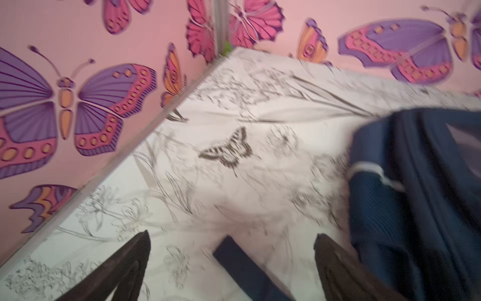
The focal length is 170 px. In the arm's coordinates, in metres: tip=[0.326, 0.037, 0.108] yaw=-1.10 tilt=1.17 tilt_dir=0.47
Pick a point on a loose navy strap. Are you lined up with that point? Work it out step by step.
Loose navy strap: pixel (242, 262)
Going straight down, the gripper lands at: (233, 267)
Error right in the picture ≈ 0.008 m
Error up in the picture ≈ 0.005 m
Picture right, in the arm's axes = (cos(yaw), sin(yaw)) = (cos(-1.10), sin(-1.10)) = (0.454, -0.891)
Picture up, in the arm's axes = (-sin(yaw), cos(yaw)) = (0.891, 0.454)
Move = error right × picture right + error up × picture up = 0.008 × (0.454, -0.891) + 0.005 × (0.891, 0.454) = (0.008, -0.005) m
Goal = tip + move = (0.326, 0.037) + (0.008, -0.005) = (0.334, 0.032) m
Length of the move = √(0.008² + (-0.005)²) = 0.009 m
Lined up (within 0.02 m)? 0.009 < 0.02, so yes
